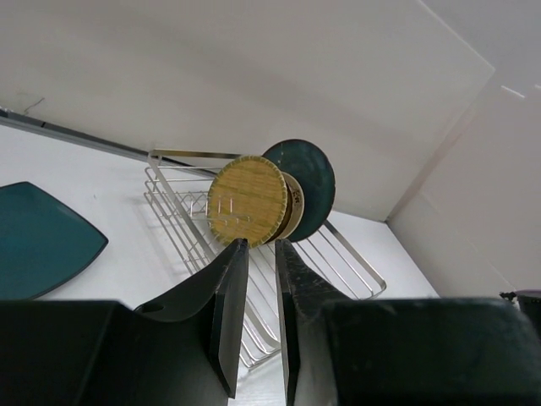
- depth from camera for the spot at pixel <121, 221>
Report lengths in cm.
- 56.5 centimetres
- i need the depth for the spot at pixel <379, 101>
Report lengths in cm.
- 84.9 centimetres
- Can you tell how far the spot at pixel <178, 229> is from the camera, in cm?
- 61.6 centimetres
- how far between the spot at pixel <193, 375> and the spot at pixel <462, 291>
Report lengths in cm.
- 100.4 centimetres
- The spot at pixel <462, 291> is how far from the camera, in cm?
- 89.2 centimetres
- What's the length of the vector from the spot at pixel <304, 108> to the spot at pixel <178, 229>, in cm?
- 42.2 centimetres
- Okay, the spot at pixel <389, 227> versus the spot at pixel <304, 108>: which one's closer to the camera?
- The spot at pixel <304, 108>
